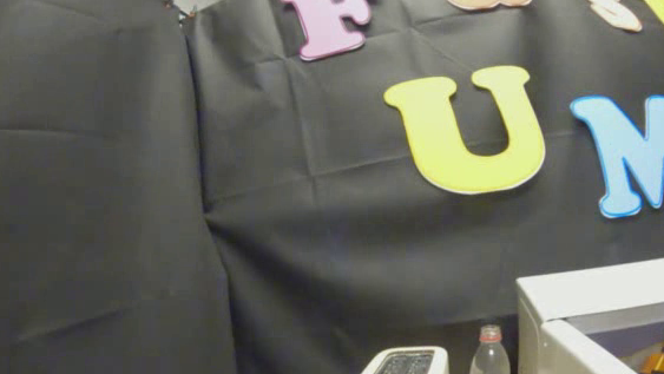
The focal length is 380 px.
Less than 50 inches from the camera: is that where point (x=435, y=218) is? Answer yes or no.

Yes

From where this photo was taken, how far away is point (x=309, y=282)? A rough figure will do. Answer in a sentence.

In camera coordinates, point (x=309, y=282) has a depth of 34 inches.

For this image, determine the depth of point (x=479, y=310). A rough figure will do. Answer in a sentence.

The camera depth at point (x=479, y=310) is 30 inches.

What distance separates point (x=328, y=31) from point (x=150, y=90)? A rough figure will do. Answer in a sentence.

Point (x=328, y=31) and point (x=150, y=90) sit about 21 inches from each other.

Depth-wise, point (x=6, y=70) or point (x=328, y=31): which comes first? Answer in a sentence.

Between point (x=328, y=31) and point (x=6, y=70), the nearer to the camera turns out to be point (x=6, y=70).

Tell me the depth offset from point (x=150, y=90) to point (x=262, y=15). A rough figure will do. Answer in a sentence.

From the viewpoint, point (x=262, y=15) is farther than point (x=150, y=90) by approximately 8 inches.

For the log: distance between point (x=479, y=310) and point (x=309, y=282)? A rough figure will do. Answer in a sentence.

A string stretched from point (x=479, y=310) to point (x=309, y=282) would measure 16 inches.

